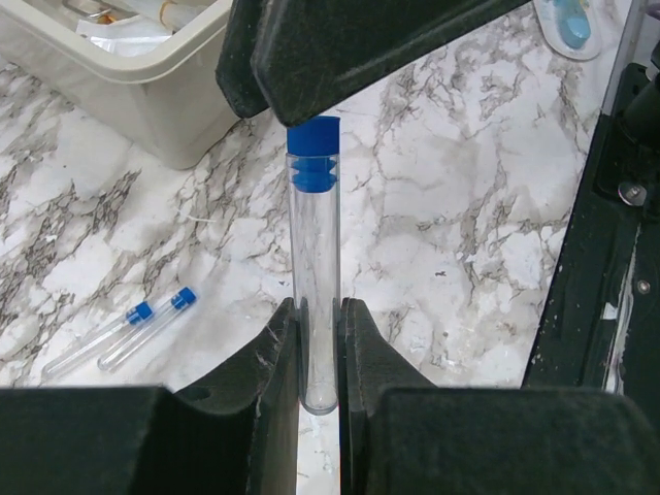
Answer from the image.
Considering only the blue-capped tube at (x=129, y=344) and the small blue cap at (x=315, y=138), is the small blue cap at (x=315, y=138) in the background or the foreground?
A) the background B) the foreground
Answer: B)
Would 'it's to the right of the small blue cap at (x=315, y=138)' be a correct hint for locating the blue-capped tube at (x=129, y=344) in this photo?
A) no B) yes
Answer: A)
Switching sharp focus from the small blue cap at (x=315, y=138) to the blue-capped tube at (x=129, y=344), should the focus distance move farther or nearer?
A) nearer B) farther
Answer: B)
Printing this photo line by line beginning at the top, would the small blue cap at (x=315, y=138) start printing earlier than the blue-capped tube at (x=129, y=344)?
A) yes B) no
Answer: A)
Of the two ends of the x-interval covering the blue-capped tube at (x=129, y=344) and the small blue cap at (x=315, y=138), which, right or left, is set by the small blue cap at (x=315, y=138)?
A) left B) right
Answer: B)
